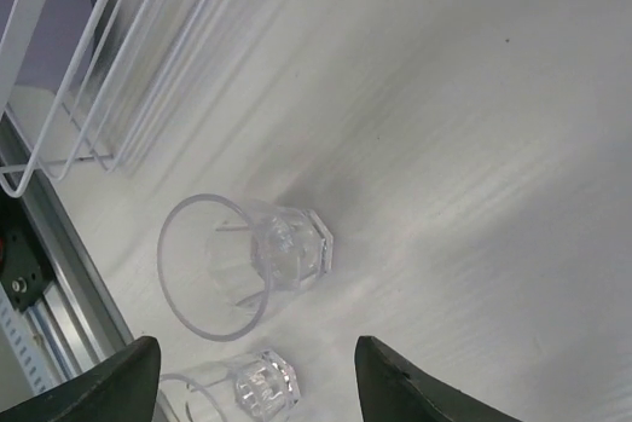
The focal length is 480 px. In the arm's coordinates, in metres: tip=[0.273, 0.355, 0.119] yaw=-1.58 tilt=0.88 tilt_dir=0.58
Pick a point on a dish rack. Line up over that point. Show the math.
Dish rack: pixel (143, 33)
Where the gripper would land: (377, 291)
Gap right in the picture ≈ -0.159 m
Gap up in the picture ≈ 0.146 m
Picture right, in the arm's axes = (cos(yaw), sin(yaw)) = (cos(-1.58), sin(-1.58)) = (-0.009, -1.000)
Picture up, in the arm's axes = (-sin(yaw), cos(yaw)) = (1.000, -0.009)
Move = gap right * picture right + gap up * picture up = -0.159 * (-0.009, -1.000) + 0.146 * (1.000, -0.009) = (0.147, 0.158) m
Target = tip + move = (0.273, 0.355) + (0.147, 0.158) = (0.420, 0.513) m
Distance to move = sqrt(0.147^2 + 0.158^2) = 0.216 m
Lined up already (within 0.02 m)? 0.216 >= 0.02, so no
